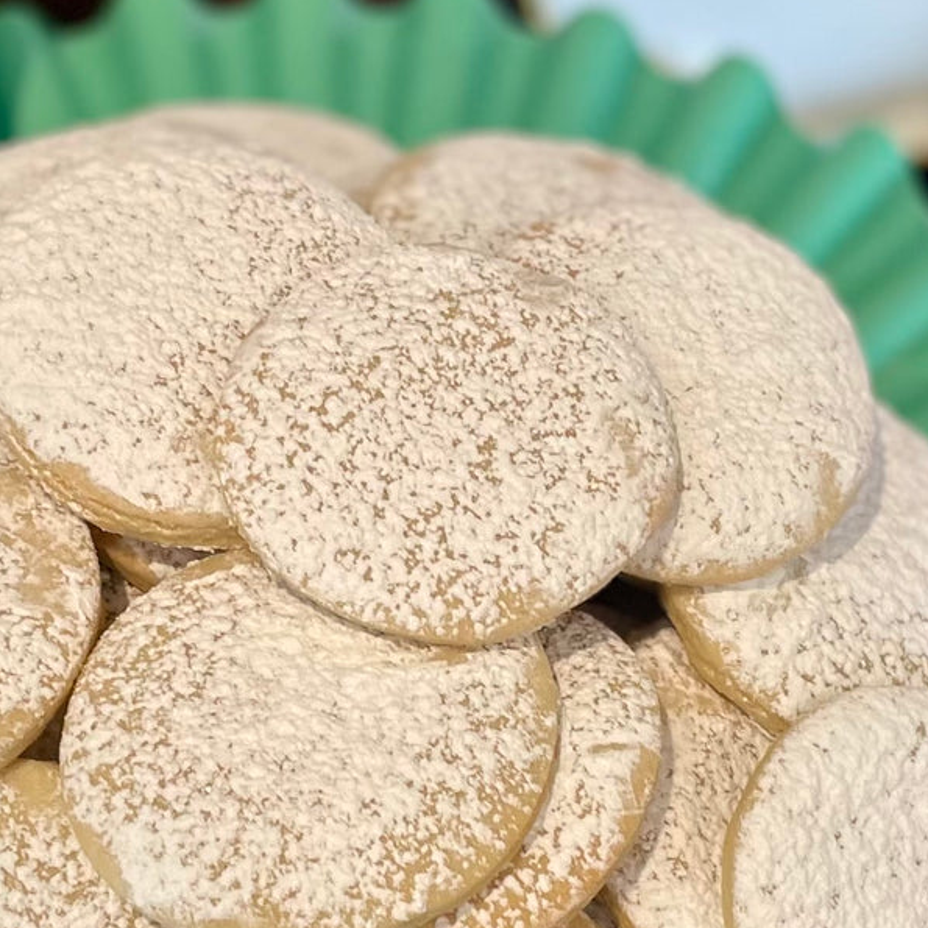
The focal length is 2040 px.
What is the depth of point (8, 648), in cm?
27.7
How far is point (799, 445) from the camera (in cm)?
28.8
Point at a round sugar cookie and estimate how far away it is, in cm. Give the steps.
Pixel: (298, 766)
Opposite edges: (64, 746), (548, 786)
Apparent size = sqrt((548 - 64)**2 + (786 - 746)**2) = 486 px
Actual size ~ 6.3 cm
Distance = focal length * actual size / apparent size = 2040 * 6.3 / 486 = 26.4 cm
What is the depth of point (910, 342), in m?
0.39
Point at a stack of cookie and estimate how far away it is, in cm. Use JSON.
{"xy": [329, 713], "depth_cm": 26.8}
